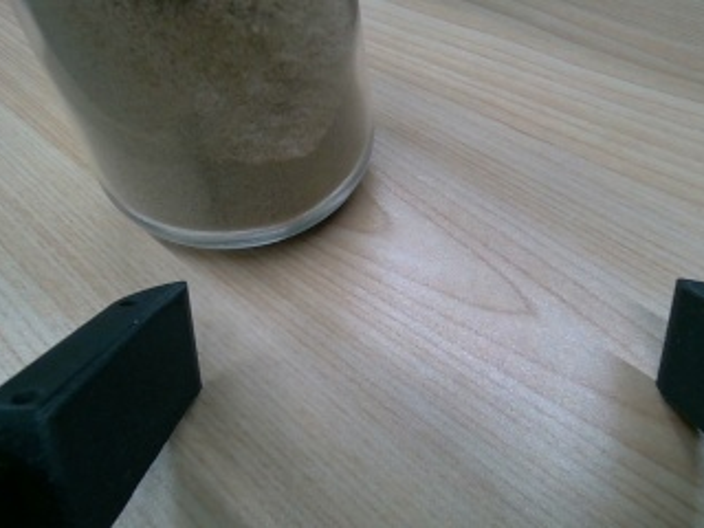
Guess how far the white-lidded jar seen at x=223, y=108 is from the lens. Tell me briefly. Along the camera's viewing axis, the white-lidded jar seen at x=223, y=108 is 11.5 cm out.
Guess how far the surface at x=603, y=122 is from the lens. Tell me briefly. Along the camera's viewing axis, the surface at x=603, y=122 is 18.7 cm out.
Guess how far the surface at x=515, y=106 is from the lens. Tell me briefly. Along the camera's viewing axis, the surface at x=515, y=106 is 19.5 cm out.
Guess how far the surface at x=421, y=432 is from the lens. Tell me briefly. Along the camera's viewing axis, the surface at x=421, y=432 is 11.9 cm out.
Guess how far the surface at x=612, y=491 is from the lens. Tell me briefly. Along the camera's viewing axis, the surface at x=612, y=491 is 10.8 cm out.
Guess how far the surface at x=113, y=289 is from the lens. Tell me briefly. Along the camera's viewing axis, the surface at x=113, y=289 is 15.1 cm out.
